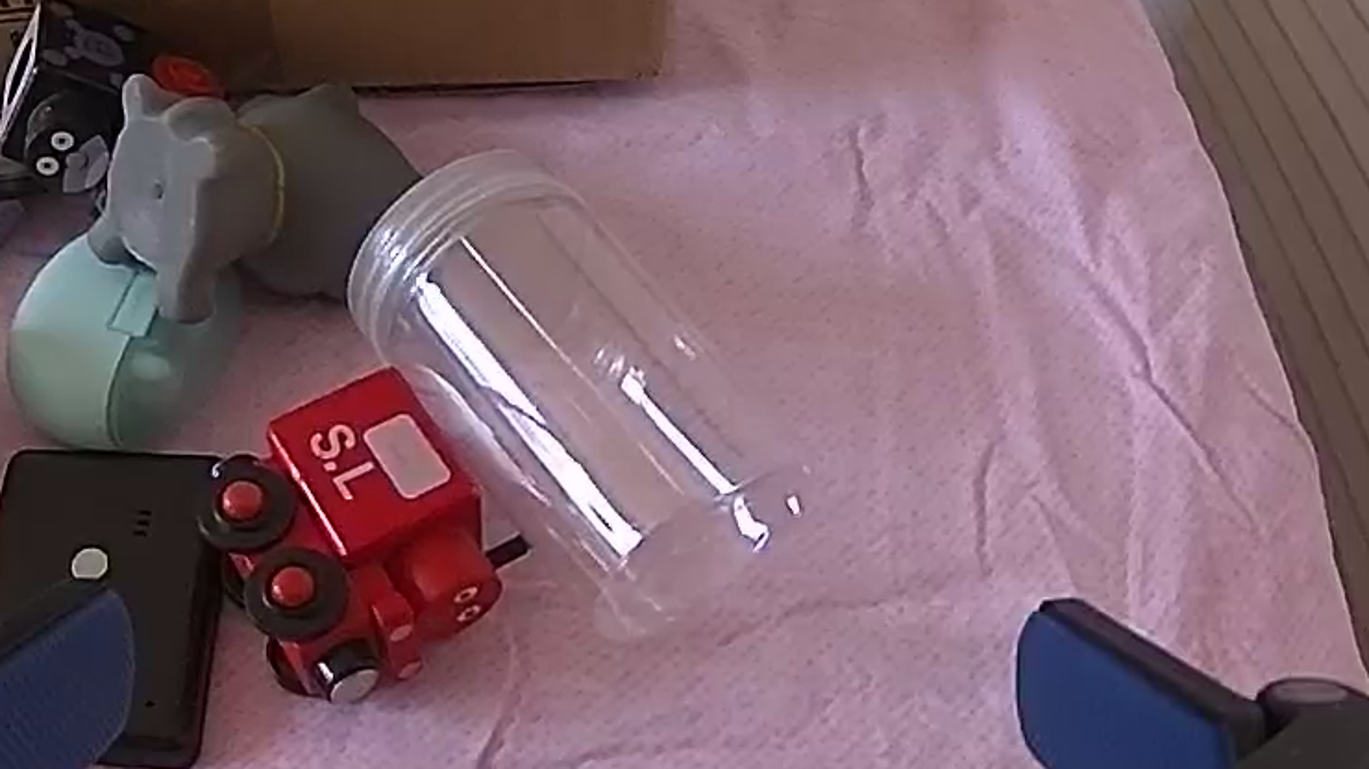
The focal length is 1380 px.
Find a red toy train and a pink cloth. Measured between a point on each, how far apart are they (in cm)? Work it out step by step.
Red toy train: at (352, 537), depth ~ 24.5 cm
Pink cloth: at (979, 287), depth ~ 31.8 cm
Offset in the image plane ~ 14.3 cm
Depth offset = 31.8 - 24.5 = 7.3 cm
Total distance = sqrt(offset in the image plane**2 + depth offset**2) = sqrt(14.3**2 + 7.3**2) = 16.1 cm
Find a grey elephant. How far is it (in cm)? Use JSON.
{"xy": [271, 187], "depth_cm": 27.8}
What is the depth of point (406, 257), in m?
0.267
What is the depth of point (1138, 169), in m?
0.342
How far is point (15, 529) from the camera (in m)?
0.266
